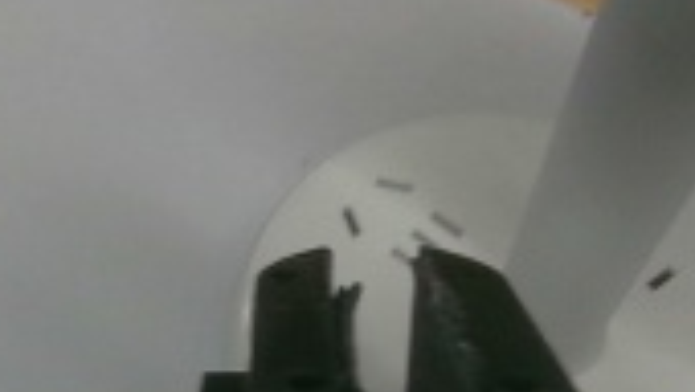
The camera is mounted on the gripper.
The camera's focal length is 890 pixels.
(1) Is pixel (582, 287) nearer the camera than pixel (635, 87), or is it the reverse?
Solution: pixel (635, 87)
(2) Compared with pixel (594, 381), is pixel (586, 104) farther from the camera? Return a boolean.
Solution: false
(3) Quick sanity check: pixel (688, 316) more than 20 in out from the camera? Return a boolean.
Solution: false
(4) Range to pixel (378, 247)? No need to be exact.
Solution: approx. 7 in
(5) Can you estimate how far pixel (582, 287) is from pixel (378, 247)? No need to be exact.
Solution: approx. 2 in
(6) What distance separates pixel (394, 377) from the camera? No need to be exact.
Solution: approx. 6 in
